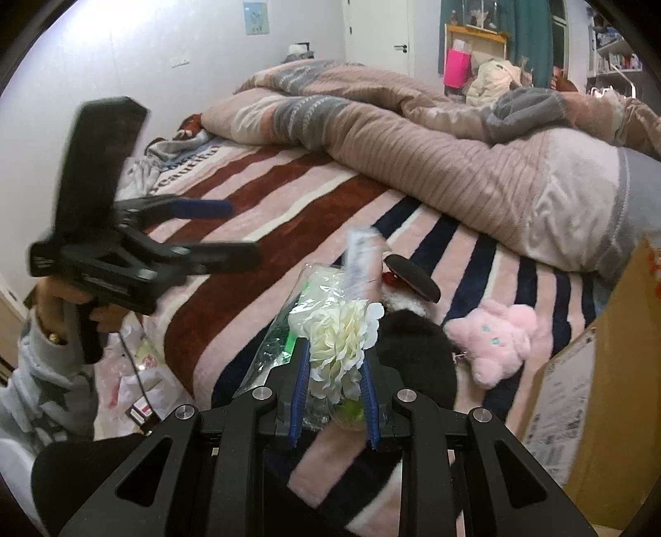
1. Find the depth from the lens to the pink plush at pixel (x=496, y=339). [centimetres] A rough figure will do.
~18 cm
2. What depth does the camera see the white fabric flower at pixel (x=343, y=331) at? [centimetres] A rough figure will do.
~13 cm
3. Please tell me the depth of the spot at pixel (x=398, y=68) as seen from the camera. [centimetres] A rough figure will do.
~213 cm
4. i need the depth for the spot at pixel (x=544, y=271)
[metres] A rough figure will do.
~0.27 m
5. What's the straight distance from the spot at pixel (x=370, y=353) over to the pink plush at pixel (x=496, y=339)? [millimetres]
~145 mm
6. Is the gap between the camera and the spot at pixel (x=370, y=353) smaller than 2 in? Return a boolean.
False
